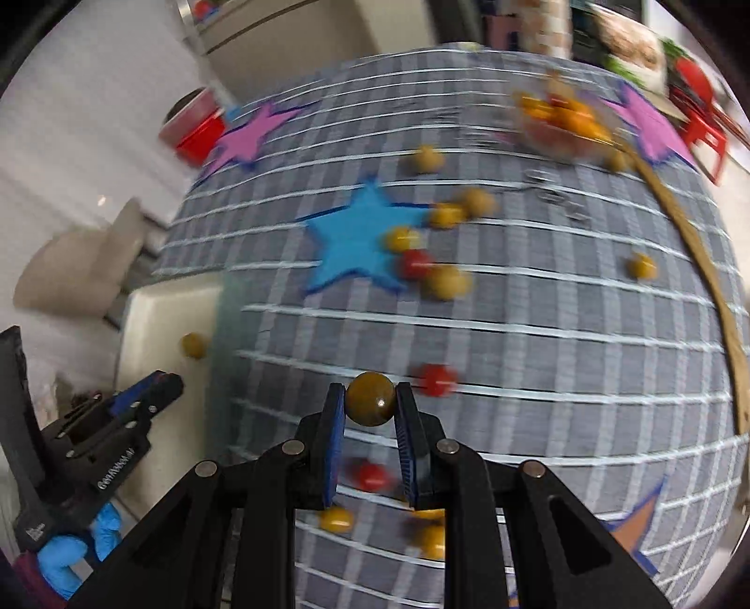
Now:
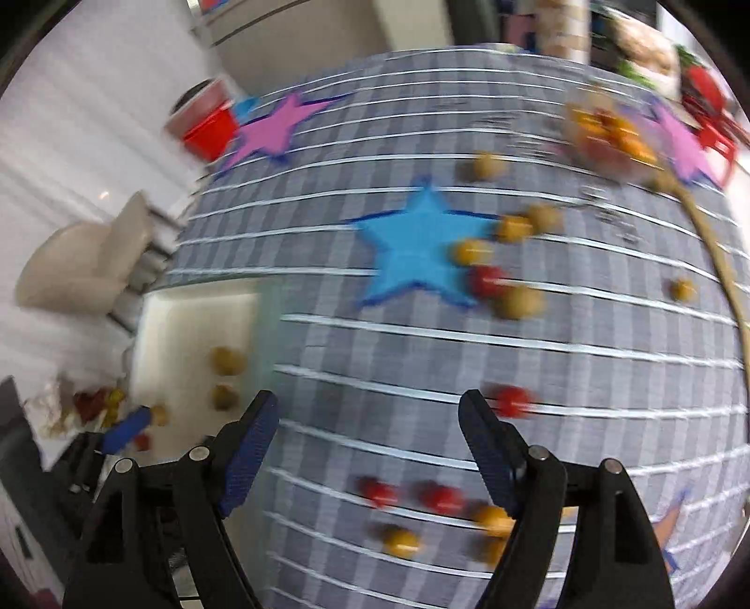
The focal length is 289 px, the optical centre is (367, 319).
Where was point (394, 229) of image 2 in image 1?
[338, 224]
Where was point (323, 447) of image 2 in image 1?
[270, 423]
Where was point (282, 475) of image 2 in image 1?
[236, 450]
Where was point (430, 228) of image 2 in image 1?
[369, 221]
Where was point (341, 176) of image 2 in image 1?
[298, 179]
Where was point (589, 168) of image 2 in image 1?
[539, 154]
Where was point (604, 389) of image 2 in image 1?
[546, 370]
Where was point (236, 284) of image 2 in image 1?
[203, 279]
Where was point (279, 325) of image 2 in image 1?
[237, 314]
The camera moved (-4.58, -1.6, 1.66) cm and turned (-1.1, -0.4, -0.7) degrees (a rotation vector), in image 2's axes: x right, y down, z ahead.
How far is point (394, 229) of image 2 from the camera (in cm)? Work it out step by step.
Match in image 1: (338, 224)
Lens distortion: small
Corrected for the turn = (338, 224) rotated by (1.1, 0.4, 0.7) degrees = (341, 218)
Disparity in x = 341 − 394 = -53 px
Pixels from centre = 341 − 367 = -26 px
Depth = (focal length × move right − pixels from centre × move ahead) / disparity = (289 × (-4.58) − (-26) × 1.66) / (-53) = (-1323.62 − (-43.16)) / (-53) = -1280.46 / (-53) = 24.2 cm
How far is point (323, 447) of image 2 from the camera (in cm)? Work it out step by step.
Match in image 1: (270, 423)
Lens distortion: too large to triangulate
Estimated depth ≈ 19.9 cm
